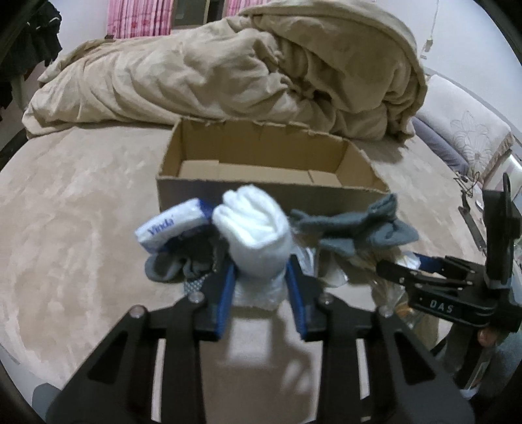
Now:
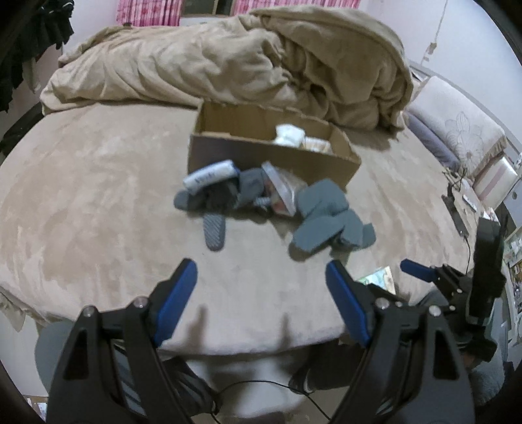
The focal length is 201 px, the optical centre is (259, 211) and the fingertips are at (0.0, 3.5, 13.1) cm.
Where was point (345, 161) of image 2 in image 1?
[372, 193]
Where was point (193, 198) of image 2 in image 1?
[161, 262]
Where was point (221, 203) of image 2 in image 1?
[205, 268]
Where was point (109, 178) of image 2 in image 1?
[73, 229]
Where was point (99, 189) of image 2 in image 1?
[62, 244]
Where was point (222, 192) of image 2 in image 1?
[203, 253]
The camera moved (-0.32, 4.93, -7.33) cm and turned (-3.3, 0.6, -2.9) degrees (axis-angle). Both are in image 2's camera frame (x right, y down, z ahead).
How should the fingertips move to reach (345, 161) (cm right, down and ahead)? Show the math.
Match in image 1: (372, 193)
Lens distortion: too large to triangulate
Depth by eye: about 27.5 cm
Right of the camera: about 12.9 cm
Down from the camera: about -7.5 cm
Offset = (right, down, depth) - fingertips = (12.9, -7.5, 27.5) - (0.0, 3.5, 13.1) = (12.9, -11.0, 14.4) cm
Is that point where the fingertips would close? no
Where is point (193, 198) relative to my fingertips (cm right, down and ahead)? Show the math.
Match in image 1: (161, 262)
Lens distortion: too large to triangulate
Depth by eye: about 22.1 cm
Right of the camera: about -7.5 cm
Down from the camera: about -1.5 cm
Offset = (right, down, depth) - fingertips = (-7.5, -1.5, 22.1) - (0.0, 3.5, 13.1) = (-7.5, -5.0, 9.0) cm
Is that point where the fingertips would close? no
